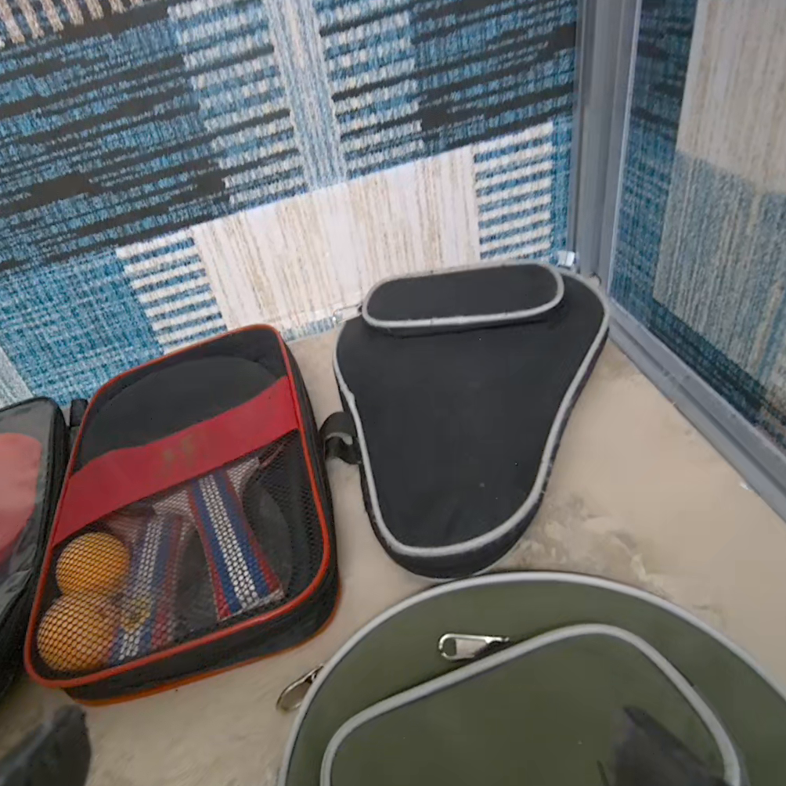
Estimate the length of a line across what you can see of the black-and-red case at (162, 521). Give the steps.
Physical span ≈ 17.7 cm
Edges: (47, 559), (323, 469)
Span in the image = √((323 - 47)² + (559 - 469)²) = 290 px
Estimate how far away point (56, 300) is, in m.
0.49
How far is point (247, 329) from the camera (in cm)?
46.2
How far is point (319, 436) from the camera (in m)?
0.36
